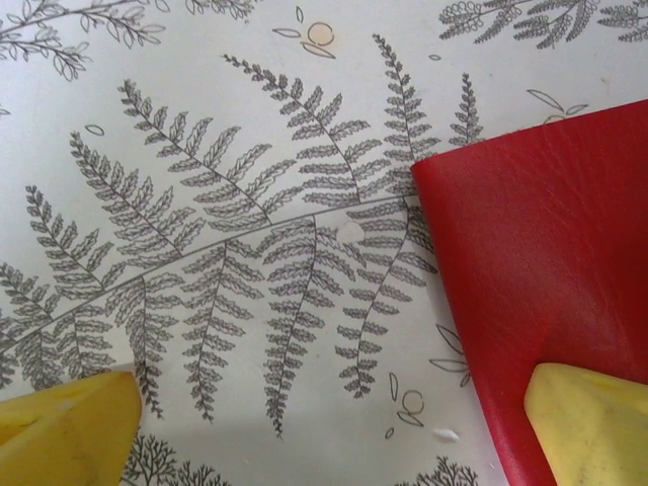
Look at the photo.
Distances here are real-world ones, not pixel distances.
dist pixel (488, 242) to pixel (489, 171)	1.9 centimeters
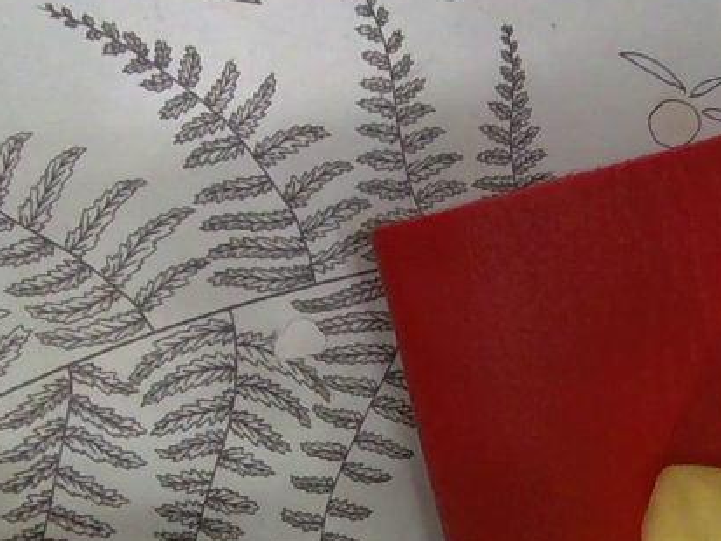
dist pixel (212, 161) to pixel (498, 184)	4.3 centimeters
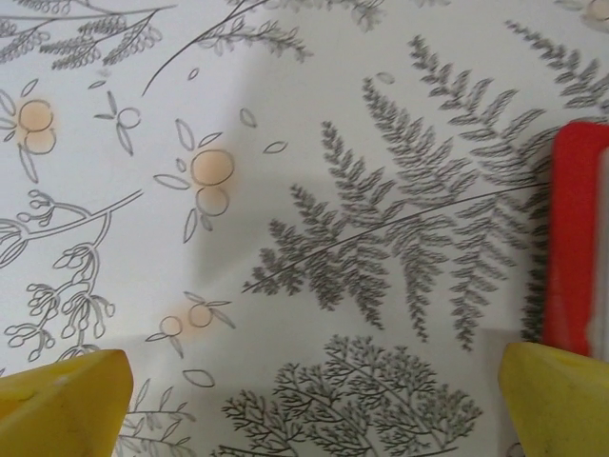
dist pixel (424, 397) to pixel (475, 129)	7.9 centimeters
